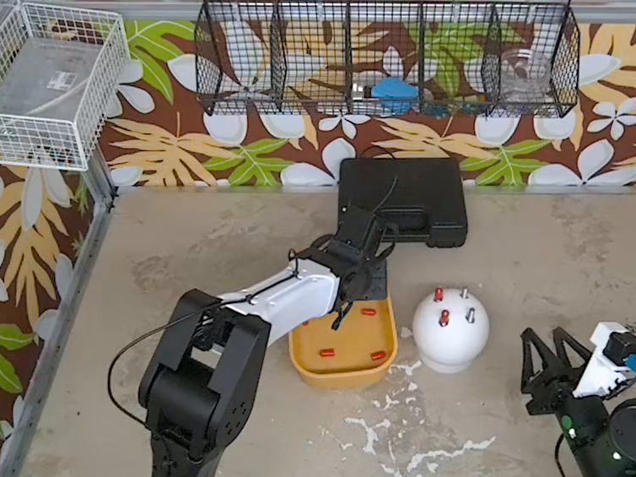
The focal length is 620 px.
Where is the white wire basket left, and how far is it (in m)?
(53, 100), 0.834 m
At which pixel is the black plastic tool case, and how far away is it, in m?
(377, 197), 1.158 m
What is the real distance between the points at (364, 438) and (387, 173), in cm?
51.0
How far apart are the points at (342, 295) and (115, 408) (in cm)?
30.3
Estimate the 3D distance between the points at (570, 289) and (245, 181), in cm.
66.5
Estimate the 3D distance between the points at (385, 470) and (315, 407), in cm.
14.0
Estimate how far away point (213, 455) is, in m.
0.597
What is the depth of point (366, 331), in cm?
102.2
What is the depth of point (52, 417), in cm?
93.8
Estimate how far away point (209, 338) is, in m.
0.609
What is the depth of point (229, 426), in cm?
56.6
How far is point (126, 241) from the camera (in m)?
1.156
